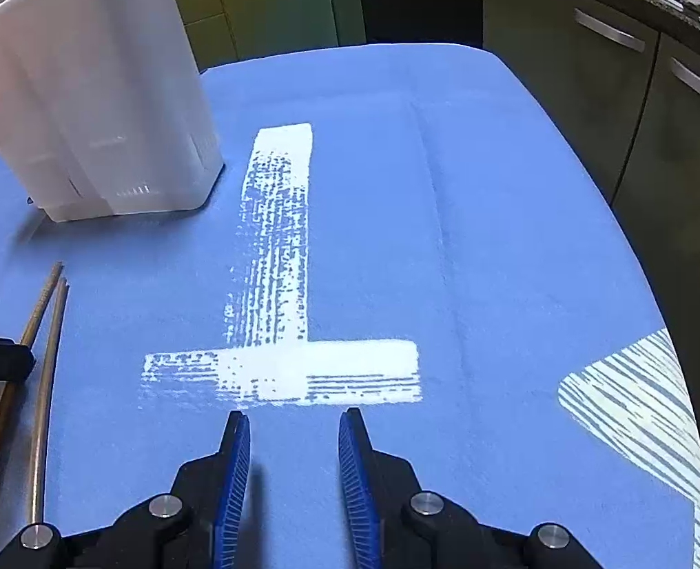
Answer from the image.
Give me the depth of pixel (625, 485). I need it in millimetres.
124 millimetres
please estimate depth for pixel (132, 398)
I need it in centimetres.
16.1 centimetres
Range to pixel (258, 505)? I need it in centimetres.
13.2 centimetres
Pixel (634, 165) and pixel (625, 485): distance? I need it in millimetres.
590 millimetres
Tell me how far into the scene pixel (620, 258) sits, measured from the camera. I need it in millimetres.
191 millimetres
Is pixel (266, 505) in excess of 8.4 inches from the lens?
no
